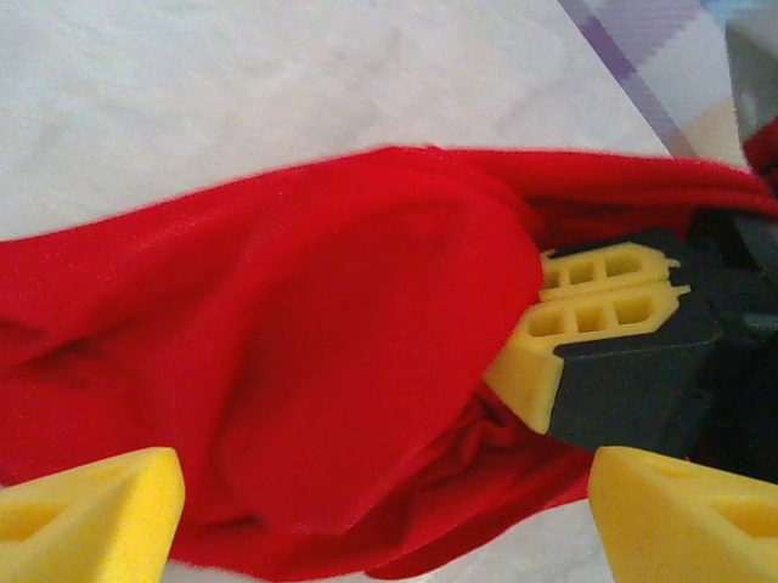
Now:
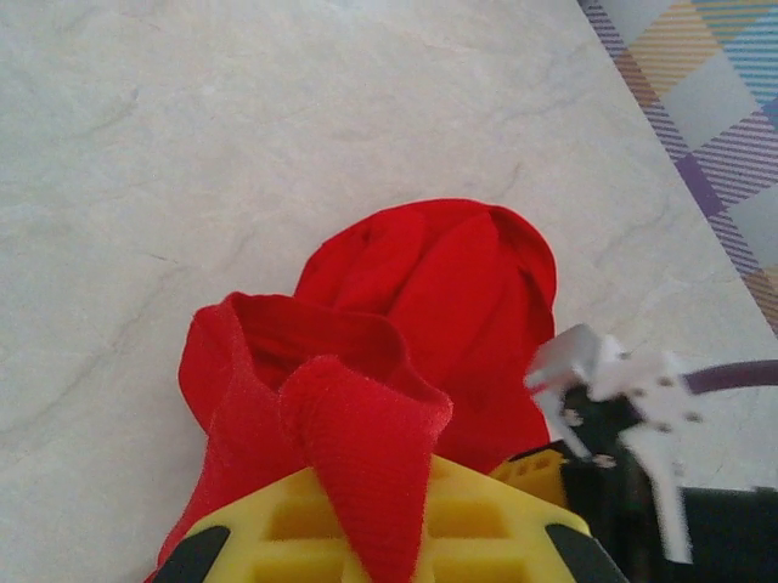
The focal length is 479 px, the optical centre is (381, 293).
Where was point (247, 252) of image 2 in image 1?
[59, 149]
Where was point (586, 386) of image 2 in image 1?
moved
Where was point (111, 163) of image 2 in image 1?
out of view
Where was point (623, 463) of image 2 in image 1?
on the gripper
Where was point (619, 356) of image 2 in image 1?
moved
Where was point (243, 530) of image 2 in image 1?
on the gripper
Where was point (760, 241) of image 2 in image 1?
[673, 97]
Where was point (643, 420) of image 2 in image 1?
moved
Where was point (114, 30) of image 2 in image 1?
out of view
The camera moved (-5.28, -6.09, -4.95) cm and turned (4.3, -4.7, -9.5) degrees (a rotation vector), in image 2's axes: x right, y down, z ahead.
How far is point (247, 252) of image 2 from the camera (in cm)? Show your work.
In image 1: (59, 149)
Lens distortion: small
Corrected for the turn = (59, 149) rotated by (-4.3, 4.7, 9.5) degrees = (142, 149)
Disparity in x = 142 - 247 = -105 px
Pixels from centre = 142 - 381 = -239 px
Depth = (focal length * move right - pixels from centre * move ahead) / disparity = (479 * (-5.28) - (-239) * (-4.95)) / (-105) = (-2529.12 - 1183.05) / (-105) = -3712.17 / (-105) = 35.4 cm
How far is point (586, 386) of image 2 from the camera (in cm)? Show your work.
In image 1: it moved, so can't triangulate
Depth: about 16.6 cm
